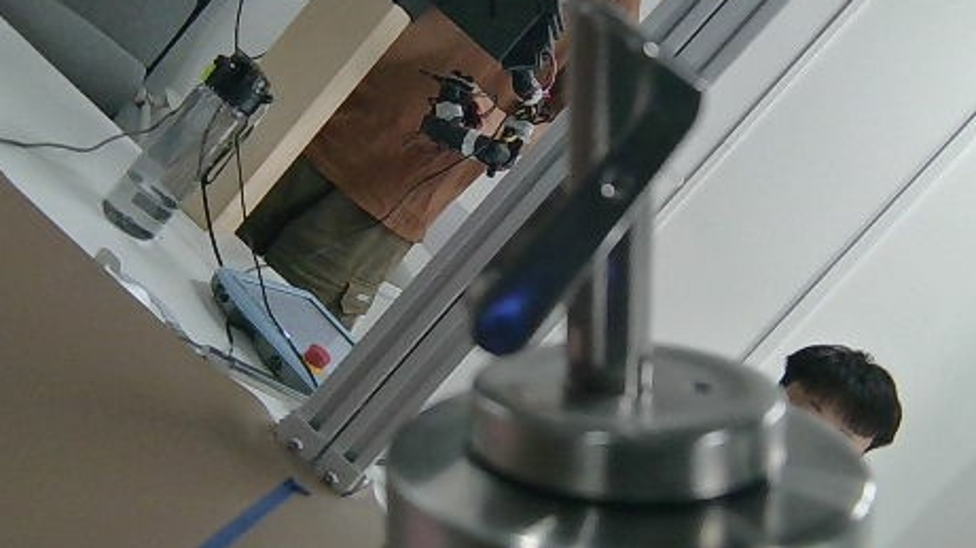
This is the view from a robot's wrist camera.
The estimated width of the bottle at (181,157) is 73 millimetres.
In the real world, the longest dimension of the bottle at (181,157) is about 239 millimetres.
